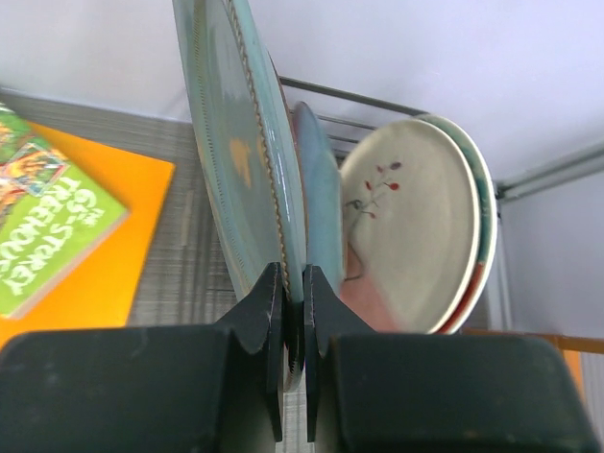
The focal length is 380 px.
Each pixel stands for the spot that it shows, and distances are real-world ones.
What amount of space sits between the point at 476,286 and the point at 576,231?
0.354 meters

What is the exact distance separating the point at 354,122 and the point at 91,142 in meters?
0.279

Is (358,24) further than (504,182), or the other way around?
(504,182)

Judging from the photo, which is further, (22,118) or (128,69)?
(22,118)

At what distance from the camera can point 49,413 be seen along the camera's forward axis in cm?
2.9

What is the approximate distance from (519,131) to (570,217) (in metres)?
0.171

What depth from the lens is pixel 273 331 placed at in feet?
0.280

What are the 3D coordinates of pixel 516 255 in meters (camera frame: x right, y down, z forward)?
(0.334, 0.046, 0.582)

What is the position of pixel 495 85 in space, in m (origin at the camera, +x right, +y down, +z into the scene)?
(0.185, -0.134, 0.356)

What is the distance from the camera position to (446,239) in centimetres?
28.9

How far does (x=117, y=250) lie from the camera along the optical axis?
0.363 metres

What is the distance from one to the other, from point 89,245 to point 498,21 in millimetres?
387

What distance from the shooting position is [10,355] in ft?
0.106

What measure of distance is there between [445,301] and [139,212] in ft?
0.976

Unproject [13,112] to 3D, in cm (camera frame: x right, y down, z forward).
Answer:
(-26.5, -10.5, 34.3)

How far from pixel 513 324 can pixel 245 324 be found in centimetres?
58.8

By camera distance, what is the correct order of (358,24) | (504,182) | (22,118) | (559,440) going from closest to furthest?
(559,440), (358,24), (22,118), (504,182)

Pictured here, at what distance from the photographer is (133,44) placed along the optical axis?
30.8 cm

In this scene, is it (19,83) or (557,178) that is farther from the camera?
(557,178)

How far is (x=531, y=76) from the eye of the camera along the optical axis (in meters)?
0.343

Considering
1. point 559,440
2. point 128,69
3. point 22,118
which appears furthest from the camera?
point 22,118

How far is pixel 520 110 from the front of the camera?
399 millimetres

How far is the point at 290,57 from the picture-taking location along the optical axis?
1.053 ft
